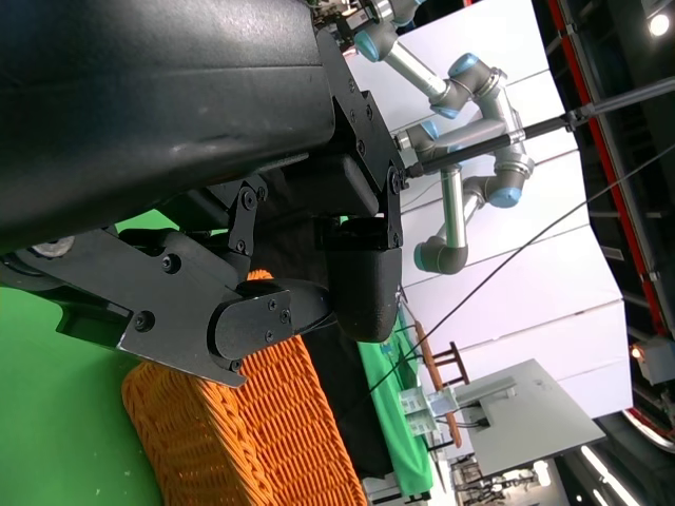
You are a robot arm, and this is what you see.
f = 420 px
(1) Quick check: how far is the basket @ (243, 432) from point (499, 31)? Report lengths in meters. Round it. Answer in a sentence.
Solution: The distance of the basket @ (243, 432) from point (499, 31) is about 2.0 m.
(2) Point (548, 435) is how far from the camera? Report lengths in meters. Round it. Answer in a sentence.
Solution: Along the camera's viewing axis, point (548, 435) is 1.2 m out.
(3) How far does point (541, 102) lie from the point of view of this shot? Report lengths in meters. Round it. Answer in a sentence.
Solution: The photo places point (541, 102) at a depth of 1.8 m.
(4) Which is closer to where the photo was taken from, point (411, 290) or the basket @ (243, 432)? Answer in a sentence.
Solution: Looking at point (411, 290) and the basket @ (243, 432), what sits nearer the lens is the basket @ (243, 432).
